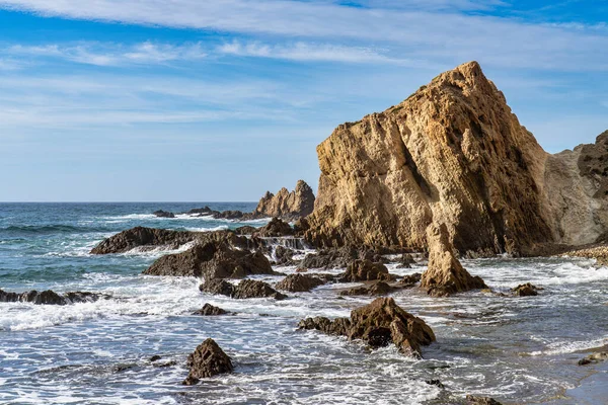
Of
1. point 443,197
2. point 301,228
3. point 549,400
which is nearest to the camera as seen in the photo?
point 549,400

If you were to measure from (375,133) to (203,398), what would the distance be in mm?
28943

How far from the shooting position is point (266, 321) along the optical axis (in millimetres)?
18391

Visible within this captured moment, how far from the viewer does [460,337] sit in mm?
15414

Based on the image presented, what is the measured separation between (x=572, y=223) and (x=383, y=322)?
83.8 ft

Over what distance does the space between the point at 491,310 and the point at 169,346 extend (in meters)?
9.63

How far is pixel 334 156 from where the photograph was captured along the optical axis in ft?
134

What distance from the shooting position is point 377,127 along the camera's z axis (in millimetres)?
38594

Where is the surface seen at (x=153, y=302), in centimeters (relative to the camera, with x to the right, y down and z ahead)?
(-515, 342, 2200)

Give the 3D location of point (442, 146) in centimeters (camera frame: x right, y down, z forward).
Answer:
(750, -305, 3484)

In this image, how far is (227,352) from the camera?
14.4 meters

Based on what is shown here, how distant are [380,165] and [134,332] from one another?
23.8 meters

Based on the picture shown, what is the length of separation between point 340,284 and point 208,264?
6.34m

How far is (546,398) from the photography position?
10695mm

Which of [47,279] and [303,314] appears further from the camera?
[47,279]

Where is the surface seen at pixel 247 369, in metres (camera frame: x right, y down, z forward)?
(-1.15, 3.40, 13.12)

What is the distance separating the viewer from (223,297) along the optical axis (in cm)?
2336

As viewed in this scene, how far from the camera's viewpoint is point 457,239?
113 feet

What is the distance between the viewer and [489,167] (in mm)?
34562

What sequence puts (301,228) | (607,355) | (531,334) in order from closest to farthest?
(607,355) → (531,334) → (301,228)

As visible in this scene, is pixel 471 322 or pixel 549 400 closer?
pixel 549 400

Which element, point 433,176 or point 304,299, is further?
point 433,176

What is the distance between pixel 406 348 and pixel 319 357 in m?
1.90
